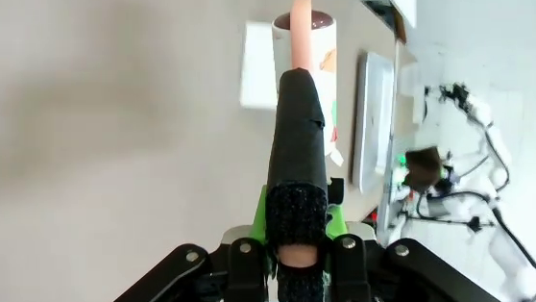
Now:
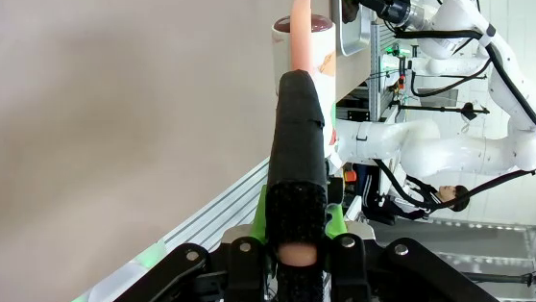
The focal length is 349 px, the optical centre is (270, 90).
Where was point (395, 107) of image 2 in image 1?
[403, 217]
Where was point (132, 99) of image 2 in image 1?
hidden
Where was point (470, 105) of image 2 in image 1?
[477, 219]
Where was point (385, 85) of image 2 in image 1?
[395, 198]
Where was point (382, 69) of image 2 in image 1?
[394, 183]
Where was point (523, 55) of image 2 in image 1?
[534, 167]
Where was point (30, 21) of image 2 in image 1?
[81, 211]
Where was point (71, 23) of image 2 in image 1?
[117, 211]
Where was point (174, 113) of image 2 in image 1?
hidden
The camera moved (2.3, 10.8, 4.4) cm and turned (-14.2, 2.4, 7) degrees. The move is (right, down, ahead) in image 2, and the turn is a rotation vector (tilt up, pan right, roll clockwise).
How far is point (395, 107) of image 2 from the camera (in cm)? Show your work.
Match in image 1: (403, 217)
Lens distortion: too large to triangulate
Depth ≈ 263.4 cm
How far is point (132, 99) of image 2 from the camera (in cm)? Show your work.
Match in image 1: hidden, so can't triangulate
Depth ≈ 31.4 cm
